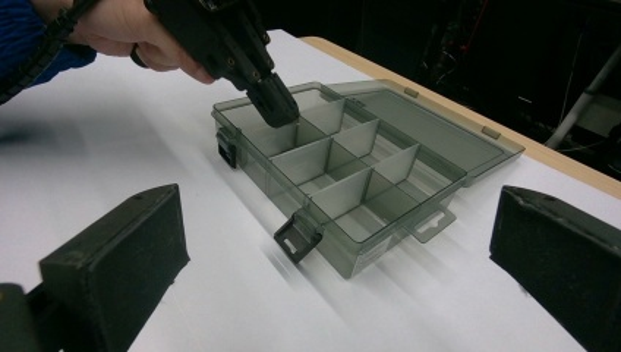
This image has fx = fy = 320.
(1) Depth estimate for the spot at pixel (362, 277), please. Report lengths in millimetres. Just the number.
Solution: 220
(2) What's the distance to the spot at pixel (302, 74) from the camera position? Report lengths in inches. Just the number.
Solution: 18.9
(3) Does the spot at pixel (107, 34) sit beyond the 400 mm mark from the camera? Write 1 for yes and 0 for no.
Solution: 0
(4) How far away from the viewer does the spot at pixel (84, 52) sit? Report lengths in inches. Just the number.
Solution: 10.7
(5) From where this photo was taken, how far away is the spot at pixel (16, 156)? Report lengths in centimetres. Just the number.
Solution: 27.7
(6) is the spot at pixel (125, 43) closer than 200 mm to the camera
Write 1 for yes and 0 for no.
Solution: 0
